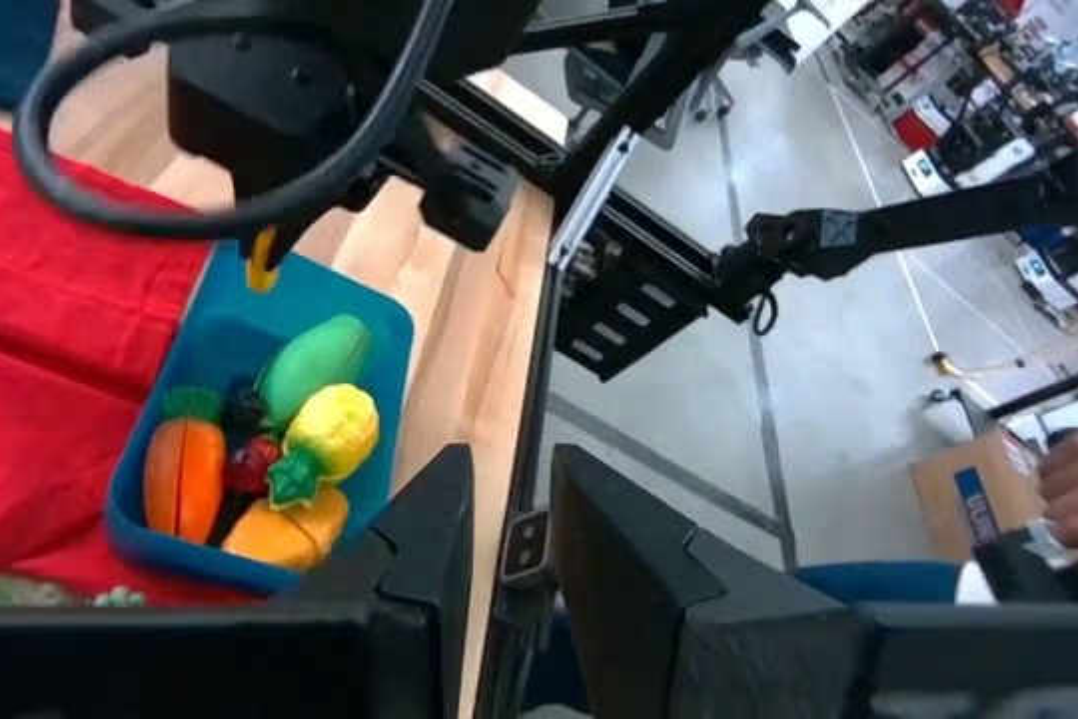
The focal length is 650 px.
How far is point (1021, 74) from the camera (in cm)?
482.5
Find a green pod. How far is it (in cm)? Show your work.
Pixel: (320, 360)
Opposite edges: (263, 398), (368, 332)
Size in pixels = √((368 − 263)² + (398 − 332)²) = 124 px
Physical size ≈ 7.5 cm
Distance from the camera = focal length × physical size / size in pixels = 650 × 7.5 / 124 = 39.3 cm
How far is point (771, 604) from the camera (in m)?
0.06
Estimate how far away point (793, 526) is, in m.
2.23
